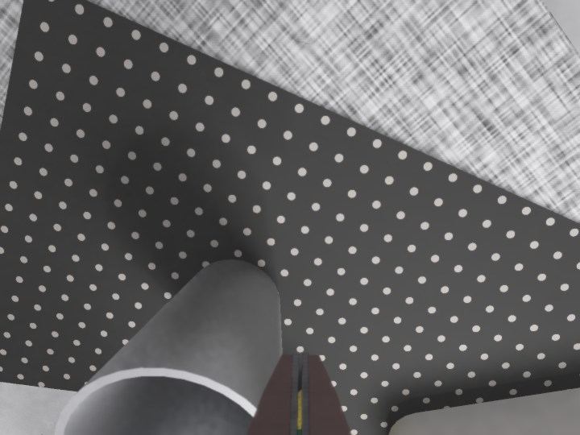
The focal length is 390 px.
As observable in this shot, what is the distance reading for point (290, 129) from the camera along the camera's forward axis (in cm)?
19.9

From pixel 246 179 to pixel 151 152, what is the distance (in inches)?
2.06

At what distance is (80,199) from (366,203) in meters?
0.160

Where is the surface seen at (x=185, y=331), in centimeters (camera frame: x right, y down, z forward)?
(-3.8, 4.1, 13.9)

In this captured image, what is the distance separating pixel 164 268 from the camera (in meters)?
0.228

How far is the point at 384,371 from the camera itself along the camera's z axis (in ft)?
0.788

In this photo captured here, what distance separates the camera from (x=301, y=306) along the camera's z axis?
0.230 meters

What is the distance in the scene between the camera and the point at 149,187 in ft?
0.699

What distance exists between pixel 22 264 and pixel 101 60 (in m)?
0.132

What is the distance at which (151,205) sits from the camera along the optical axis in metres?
0.216

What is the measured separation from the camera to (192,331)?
14.0 centimetres

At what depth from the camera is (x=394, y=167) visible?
0.201 metres

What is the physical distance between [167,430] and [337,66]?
0.190 metres

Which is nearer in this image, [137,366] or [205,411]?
[137,366]

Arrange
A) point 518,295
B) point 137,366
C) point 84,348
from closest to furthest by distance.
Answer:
point 137,366 < point 518,295 < point 84,348

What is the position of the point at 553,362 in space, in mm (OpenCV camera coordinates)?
(158, 87, 231)

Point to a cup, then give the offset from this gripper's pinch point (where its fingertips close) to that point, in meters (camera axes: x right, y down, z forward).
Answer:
[192,345], offset (-0.036, -0.005, 0.013)

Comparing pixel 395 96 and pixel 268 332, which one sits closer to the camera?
pixel 268 332
